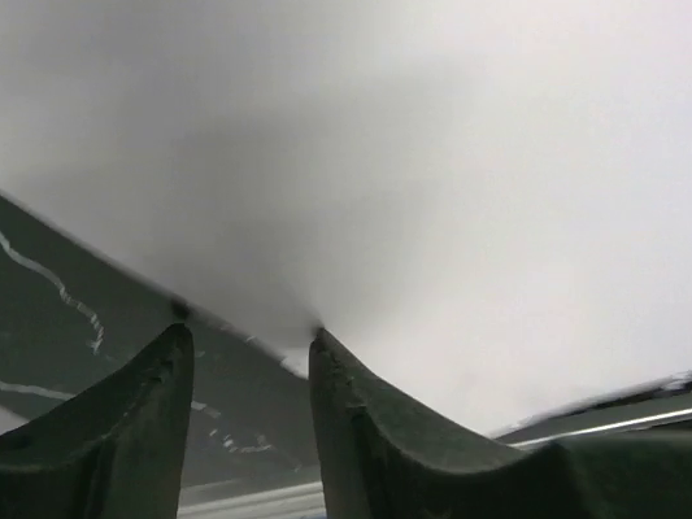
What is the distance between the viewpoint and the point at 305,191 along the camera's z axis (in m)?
0.114

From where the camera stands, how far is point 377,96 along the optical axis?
99 mm

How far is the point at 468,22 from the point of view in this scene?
0.297 feet

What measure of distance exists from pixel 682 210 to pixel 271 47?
99 millimetres

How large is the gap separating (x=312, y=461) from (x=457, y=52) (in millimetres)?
194

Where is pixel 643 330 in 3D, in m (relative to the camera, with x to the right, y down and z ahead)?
(0.086, 0.021, 0.179)

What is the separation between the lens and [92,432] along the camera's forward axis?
2.89 inches

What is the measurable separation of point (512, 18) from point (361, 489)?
0.240ft

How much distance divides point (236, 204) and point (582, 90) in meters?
0.066

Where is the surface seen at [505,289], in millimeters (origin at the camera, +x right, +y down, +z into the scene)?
(40, 8, 151)

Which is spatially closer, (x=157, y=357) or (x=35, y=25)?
(x=35, y=25)

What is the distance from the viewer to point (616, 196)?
5.02 inches

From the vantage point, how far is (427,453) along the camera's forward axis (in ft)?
0.227

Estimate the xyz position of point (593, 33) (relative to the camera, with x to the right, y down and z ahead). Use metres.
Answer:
(0.038, -0.036, 0.096)

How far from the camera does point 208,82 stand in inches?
3.55

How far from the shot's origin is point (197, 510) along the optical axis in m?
0.289

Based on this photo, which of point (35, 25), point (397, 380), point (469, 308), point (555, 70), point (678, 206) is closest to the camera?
point (35, 25)

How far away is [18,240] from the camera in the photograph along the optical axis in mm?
111

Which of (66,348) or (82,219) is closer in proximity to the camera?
(82,219)

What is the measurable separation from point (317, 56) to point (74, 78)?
0.129 feet

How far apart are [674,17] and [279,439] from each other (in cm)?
18.0

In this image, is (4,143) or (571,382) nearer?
(4,143)

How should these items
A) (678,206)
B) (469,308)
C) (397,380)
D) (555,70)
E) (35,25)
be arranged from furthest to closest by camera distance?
(397,380)
(469,308)
(678,206)
(555,70)
(35,25)
